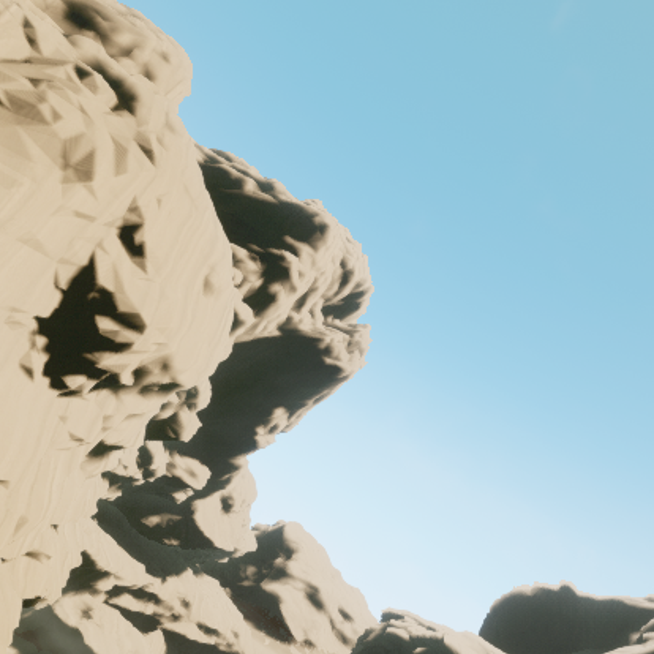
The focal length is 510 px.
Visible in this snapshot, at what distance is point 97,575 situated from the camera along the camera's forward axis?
41082 mm

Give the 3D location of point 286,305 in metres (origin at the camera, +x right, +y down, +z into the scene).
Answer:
(-3.41, -1.60, 45.18)

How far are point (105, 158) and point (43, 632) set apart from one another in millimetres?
39186

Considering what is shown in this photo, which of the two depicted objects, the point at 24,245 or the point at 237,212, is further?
the point at 237,212

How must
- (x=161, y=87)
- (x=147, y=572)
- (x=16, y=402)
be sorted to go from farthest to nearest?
(x=147, y=572), (x=161, y=87), (x=16, y=402)

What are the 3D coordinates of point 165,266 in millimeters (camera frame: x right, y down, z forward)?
(-6576, -2345, 21567)

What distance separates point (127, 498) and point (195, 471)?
10.4 m

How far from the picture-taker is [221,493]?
205 ft

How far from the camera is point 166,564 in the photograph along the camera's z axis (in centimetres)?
5522

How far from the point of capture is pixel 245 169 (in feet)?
149

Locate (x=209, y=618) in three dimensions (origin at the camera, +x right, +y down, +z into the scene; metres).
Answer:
(-13.24, 33.14, 54.80)

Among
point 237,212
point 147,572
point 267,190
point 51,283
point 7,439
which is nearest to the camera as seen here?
point 7,439

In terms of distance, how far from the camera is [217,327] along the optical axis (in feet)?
84.8

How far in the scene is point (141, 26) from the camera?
31.5 metres

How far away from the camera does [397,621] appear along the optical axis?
170ft

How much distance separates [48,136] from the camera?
1712 cm

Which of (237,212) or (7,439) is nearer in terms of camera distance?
(7,439)

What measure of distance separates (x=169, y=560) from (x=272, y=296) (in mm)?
36081

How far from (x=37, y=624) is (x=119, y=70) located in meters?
39.8

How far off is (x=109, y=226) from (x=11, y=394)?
6.73m

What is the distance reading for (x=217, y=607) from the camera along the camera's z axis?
5836 centimetres

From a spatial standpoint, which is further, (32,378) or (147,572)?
(147,572)

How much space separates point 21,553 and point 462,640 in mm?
38732
